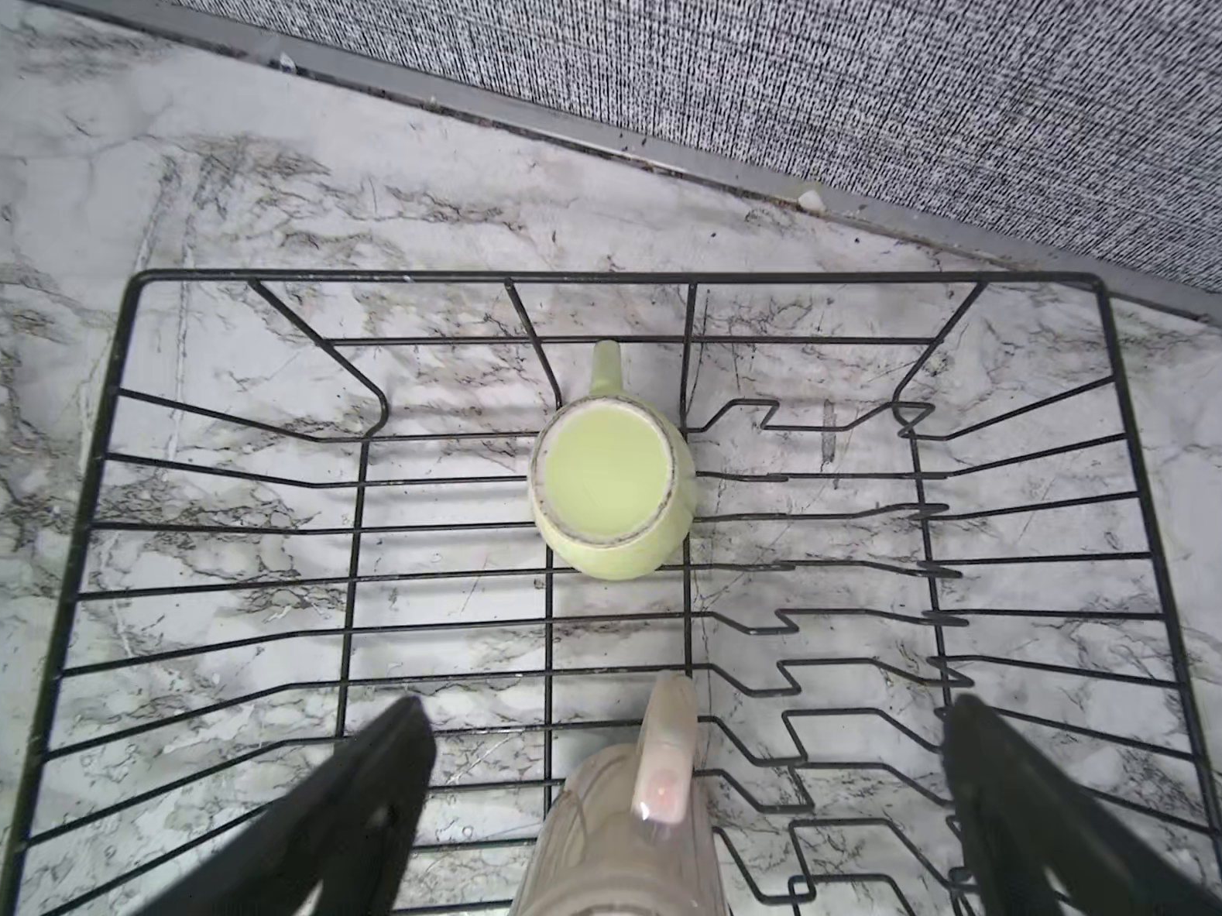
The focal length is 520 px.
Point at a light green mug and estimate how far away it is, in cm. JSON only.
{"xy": [611, 475], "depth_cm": 20.1}
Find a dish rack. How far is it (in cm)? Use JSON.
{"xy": [312, 562], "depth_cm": 31.1}
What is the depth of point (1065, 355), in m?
0.372
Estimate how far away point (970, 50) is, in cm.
30.3
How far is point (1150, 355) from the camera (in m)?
0.376
